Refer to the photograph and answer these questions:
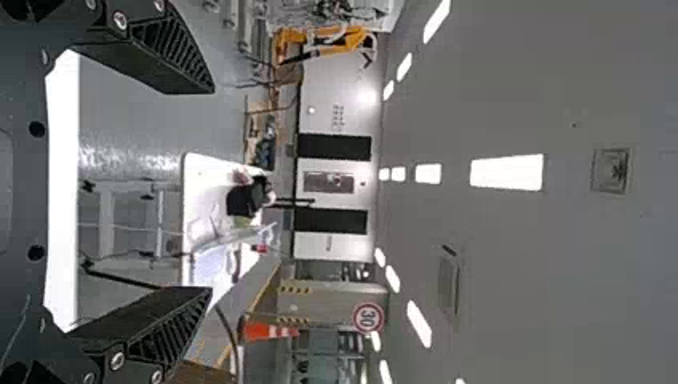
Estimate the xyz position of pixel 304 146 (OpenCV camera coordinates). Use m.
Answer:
(-0.974, -1.216, 9.605)

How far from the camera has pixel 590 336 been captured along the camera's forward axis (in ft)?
6.696

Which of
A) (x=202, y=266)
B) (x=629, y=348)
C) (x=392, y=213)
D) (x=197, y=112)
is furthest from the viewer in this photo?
(x=392, y=213)

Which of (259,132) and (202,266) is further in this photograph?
(259,132)

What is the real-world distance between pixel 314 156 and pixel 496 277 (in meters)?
7.045

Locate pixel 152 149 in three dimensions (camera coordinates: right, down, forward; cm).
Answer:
(-123.8, -26.9, 227.9)

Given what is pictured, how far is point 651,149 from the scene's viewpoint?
5.596ft

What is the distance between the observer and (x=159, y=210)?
7.259ft

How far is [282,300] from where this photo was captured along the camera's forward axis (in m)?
7.324

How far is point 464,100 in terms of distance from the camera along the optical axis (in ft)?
13.401

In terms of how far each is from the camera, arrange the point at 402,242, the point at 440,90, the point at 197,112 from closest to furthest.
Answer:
the point at 197,112
the point at 440,90
the point at 402,242

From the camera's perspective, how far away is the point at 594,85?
6.908 ft

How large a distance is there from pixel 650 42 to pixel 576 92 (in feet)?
1.692

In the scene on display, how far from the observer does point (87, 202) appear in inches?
64.06

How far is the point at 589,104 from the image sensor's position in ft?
7.010

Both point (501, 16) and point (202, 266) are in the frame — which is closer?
point (202, 266)

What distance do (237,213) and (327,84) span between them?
28.412ft

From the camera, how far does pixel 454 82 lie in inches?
173.96

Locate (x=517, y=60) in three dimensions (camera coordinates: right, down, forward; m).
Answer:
(1.539, -1.132, 2.982)

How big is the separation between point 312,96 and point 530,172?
7640 millimetres

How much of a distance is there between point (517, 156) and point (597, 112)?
86.4 cm

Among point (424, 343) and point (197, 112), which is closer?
point (197, 112)

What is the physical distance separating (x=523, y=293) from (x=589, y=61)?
173.6cm
